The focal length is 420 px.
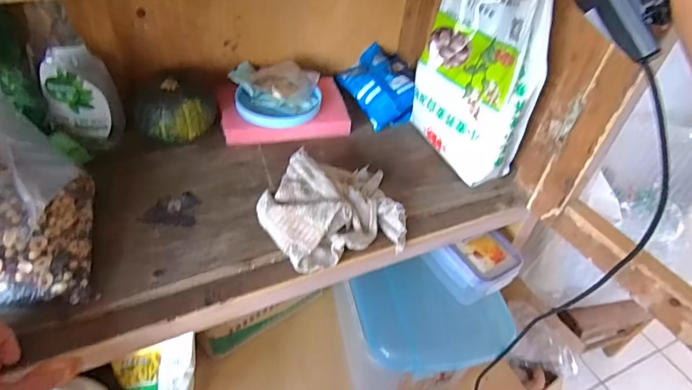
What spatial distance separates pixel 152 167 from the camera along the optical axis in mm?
532

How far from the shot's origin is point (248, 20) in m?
0.606

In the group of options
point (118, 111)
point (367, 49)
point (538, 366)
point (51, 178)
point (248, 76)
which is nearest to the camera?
point (51, 178)

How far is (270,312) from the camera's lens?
0.679 m

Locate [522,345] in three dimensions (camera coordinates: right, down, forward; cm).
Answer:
(50.9, 43.1, 124.9)

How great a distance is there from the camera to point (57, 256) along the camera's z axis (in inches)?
15.55

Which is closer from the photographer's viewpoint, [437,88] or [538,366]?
[437,88]

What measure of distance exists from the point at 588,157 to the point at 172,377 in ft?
1.796

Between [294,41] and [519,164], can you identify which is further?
[294,41]

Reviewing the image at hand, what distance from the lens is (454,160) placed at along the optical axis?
1.854ft

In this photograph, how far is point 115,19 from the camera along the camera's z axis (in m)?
0.522

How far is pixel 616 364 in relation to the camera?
1448mm

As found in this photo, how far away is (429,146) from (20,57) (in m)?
0.515

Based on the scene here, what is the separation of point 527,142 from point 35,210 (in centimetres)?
54.2

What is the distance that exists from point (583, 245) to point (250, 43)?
0.515m

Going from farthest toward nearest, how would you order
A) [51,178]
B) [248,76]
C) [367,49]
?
1. [367,49]
2. [248,76]
3. [51,178]

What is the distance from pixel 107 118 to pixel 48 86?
6.9 centimetres

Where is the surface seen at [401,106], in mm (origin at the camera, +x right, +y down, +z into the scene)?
(82, -133, 632)

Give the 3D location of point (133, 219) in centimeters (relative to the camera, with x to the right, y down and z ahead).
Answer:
(-23.9, 2.7, 47.4)

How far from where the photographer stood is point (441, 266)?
1.807ft

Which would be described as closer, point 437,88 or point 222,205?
point 222,205

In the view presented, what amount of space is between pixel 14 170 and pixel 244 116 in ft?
0.930

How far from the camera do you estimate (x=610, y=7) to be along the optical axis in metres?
0.289
